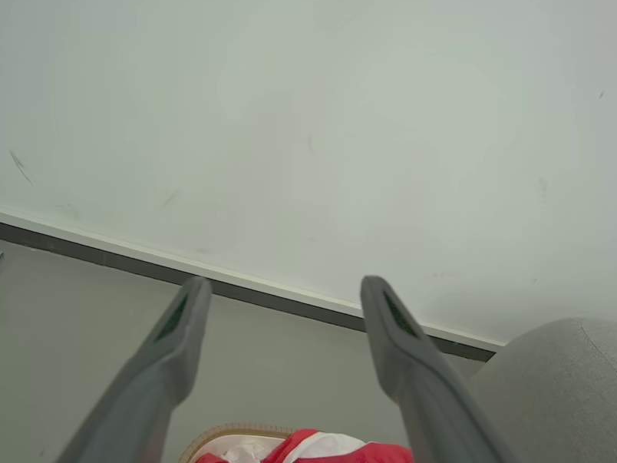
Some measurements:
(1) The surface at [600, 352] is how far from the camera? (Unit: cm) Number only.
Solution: 52.1
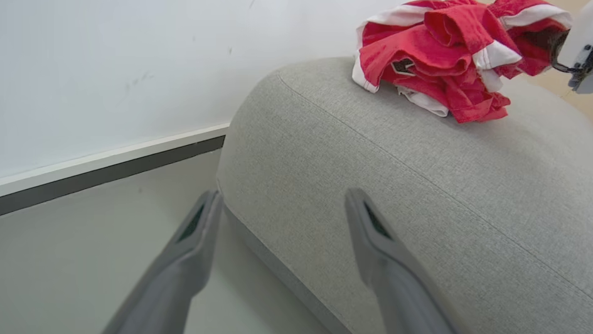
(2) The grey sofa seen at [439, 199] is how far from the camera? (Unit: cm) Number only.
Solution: 31.8
